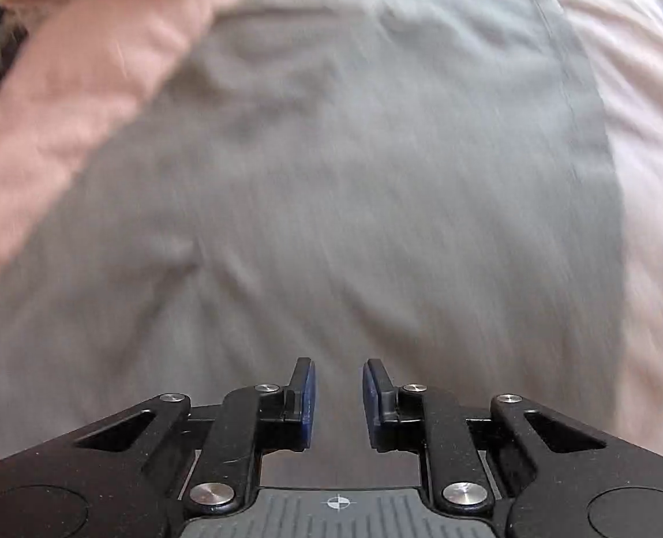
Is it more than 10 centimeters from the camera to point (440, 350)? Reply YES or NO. YES.
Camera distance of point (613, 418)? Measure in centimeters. 18.8 centimeters.
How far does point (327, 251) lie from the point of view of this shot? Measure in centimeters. 26.6 centimeters.
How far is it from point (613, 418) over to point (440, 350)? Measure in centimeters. 10.7 centimeters.
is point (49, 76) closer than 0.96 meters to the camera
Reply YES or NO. YES.
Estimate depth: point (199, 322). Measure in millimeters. 248 millimeters.
